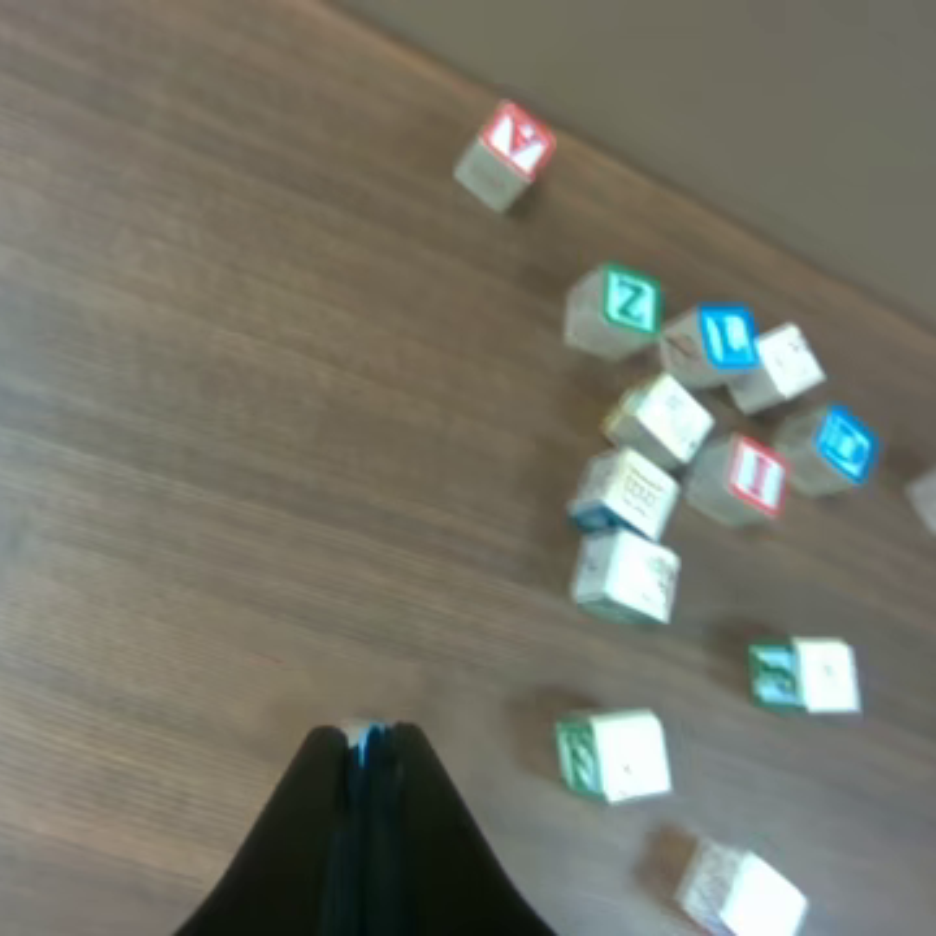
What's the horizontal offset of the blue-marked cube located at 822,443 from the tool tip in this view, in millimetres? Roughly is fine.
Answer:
Approximately 212 mm right.
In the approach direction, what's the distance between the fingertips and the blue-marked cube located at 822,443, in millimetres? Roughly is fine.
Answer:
290 mm along the approach axis.
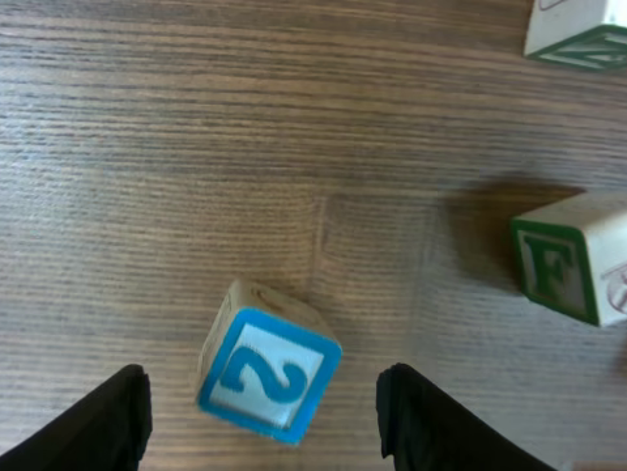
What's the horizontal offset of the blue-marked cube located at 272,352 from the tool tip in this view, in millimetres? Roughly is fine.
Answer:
Approximately 1 mm right.
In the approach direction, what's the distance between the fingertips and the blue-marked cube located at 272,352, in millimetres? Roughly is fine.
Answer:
10 mm along the approach axis.
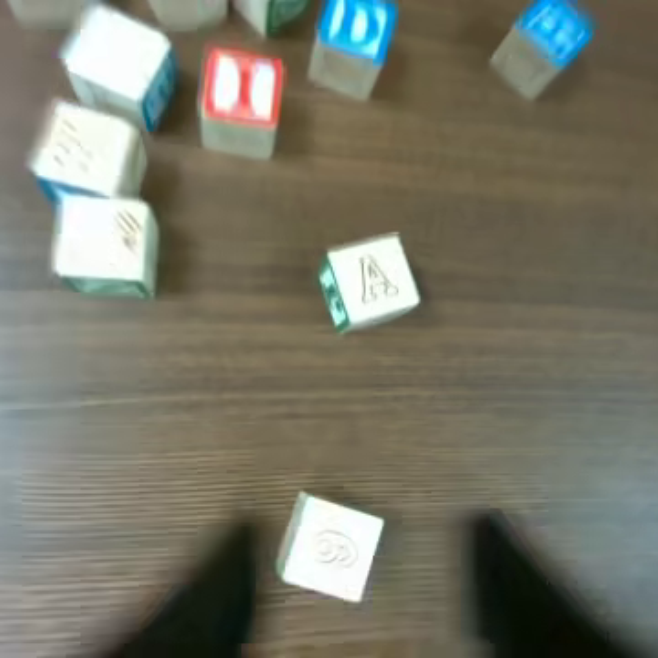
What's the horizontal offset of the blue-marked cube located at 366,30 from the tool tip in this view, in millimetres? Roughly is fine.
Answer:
Approximately 3 mm left.
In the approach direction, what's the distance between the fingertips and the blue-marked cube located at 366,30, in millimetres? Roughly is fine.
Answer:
214 mm along the approach axis.
